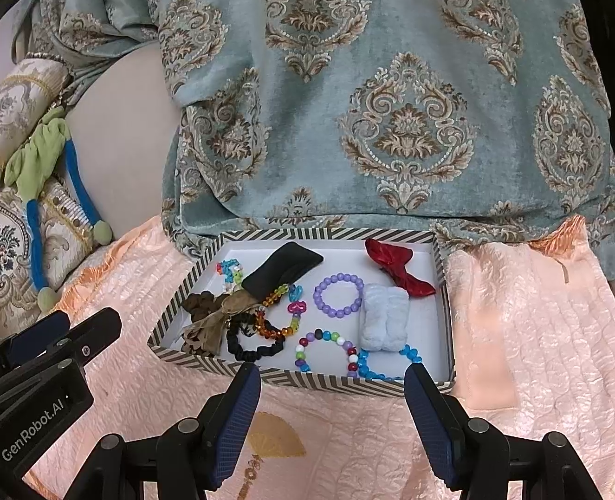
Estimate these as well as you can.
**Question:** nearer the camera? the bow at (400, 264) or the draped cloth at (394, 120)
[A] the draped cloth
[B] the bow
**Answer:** B

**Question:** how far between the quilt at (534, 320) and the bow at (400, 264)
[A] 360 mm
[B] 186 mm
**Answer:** B

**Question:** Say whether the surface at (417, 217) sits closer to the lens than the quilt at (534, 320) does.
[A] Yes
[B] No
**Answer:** B

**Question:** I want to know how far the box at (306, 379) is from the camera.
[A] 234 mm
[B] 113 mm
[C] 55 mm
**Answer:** A

